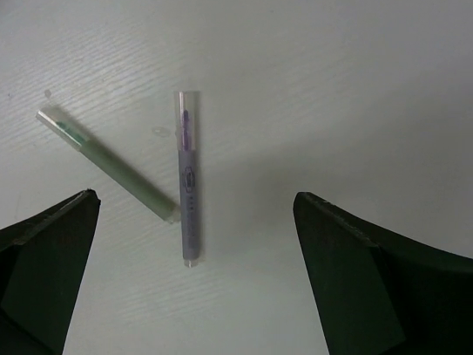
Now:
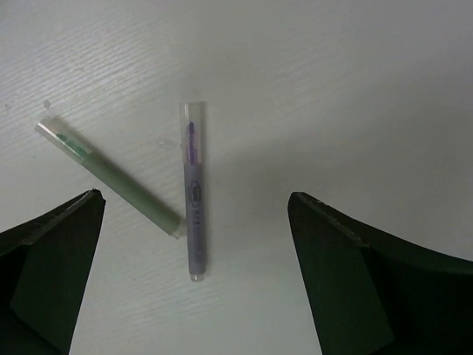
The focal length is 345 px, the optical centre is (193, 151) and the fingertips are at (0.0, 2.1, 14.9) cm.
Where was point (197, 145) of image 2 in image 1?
[191, 132]
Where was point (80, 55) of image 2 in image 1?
[80, 46]
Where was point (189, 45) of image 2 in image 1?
[184, 37]
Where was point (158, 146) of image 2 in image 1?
[154, 134]
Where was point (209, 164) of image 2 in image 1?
[203, 152]
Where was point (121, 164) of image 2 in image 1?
[118, 151]
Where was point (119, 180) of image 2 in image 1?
[116, 167]
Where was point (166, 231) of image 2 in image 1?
[161, 217]
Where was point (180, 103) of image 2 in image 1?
[175, 91]
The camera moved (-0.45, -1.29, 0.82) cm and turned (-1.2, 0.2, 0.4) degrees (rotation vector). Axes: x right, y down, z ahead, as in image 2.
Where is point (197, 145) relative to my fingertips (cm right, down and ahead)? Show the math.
Same point in image 1: (191, 132)
Lens distortion: small
Corrected for the turn = (191, 132) rotated by (1.2, -0.2, -0.4) degrees = (190, 125)
Shift in y = 125 - 145 = -20 px
Pixels from centre = 125 - 151 = -26 px
Depth = (focal length * move down - pixels from centre * move ahead) / shift = (345 * (-1.29) - (-26) * 0.82) / (-20) = (-445.05 - (-21.32)) / (-20) = -423.73 / (-20) = 21.2 cm
Right of the camera = (x - centre x) * depth / focal length = (197 - 193) * 21.2 / 345 = 0.2 cm
Down from the camera = (y - centre y) * depth / focal length = (145 - 151) * 21.2 / 345 = -0.4 cm
From the fingertips = (right, down, depth) - fingertips = (0.2, -0.4, 21.2) - (0.0, 2.1, 14.9) = (0.2, -2.5, 6.3) cm
Between the fingers? no
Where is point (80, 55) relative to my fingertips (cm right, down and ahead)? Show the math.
Same point in image 1: (80, 46)
Lens distortion: small
Corrected for the turn = (80, 46) rotated by (1.2, -0.2, -0.4) degrees = (77, 39)
Shift in y = 39 - 55 = -16 px
Pixels from centre = 39 - 151 = -112 px
Depth = (focal length * move down - pixels from centre * move ahead) / shift = (345 * (-1.29) - (-112) * 0.82) / (-16) = (-445.05 - (-91.84)) / (-16) = -353.21 / (-16) = 22.1 cm
Right of the camera = (x - centre x) * depth / focal length = (80 - 193) * 22.1 / 345 = -7.2 cm
Down from the camera = (y - centre y) * depth / focal length = (55 - 151) * 22.1 / 345 = -6.1 cm
From the fingertips = (right, down, depth) - fingertips = (-7.2, -6.1, 22.1) - (0.0, 2.1, 14.9) = (-7.2, -8.2, 7.2) cm
Between the fingers? no
